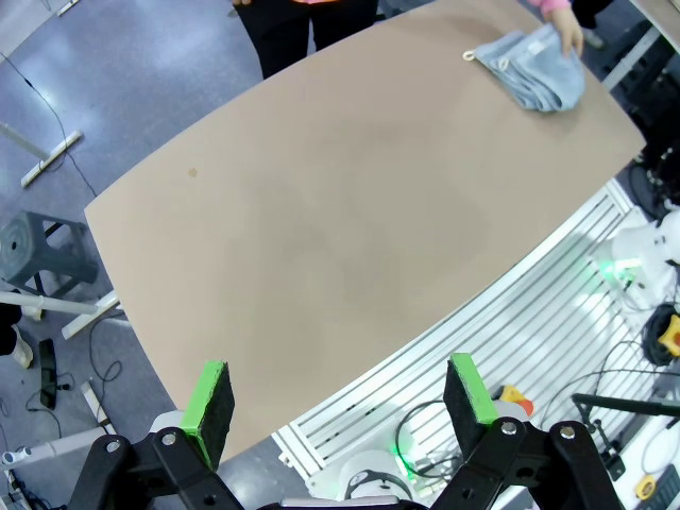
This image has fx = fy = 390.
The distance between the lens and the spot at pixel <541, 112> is 72.1 cm.
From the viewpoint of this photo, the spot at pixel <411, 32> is 76.9 cm away.
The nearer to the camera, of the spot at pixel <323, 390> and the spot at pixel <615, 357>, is the spot at pixel <323, 390>.
